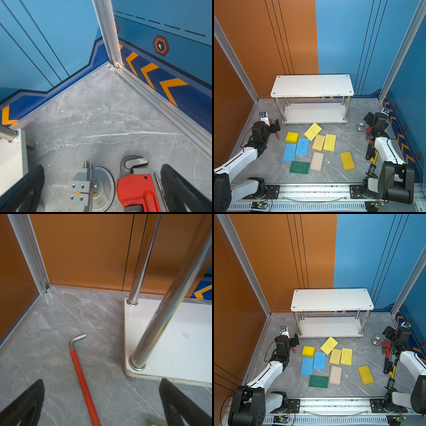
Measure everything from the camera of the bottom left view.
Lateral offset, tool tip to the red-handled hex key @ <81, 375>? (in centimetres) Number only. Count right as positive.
-4.0
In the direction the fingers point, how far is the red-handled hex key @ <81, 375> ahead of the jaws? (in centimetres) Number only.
11.1
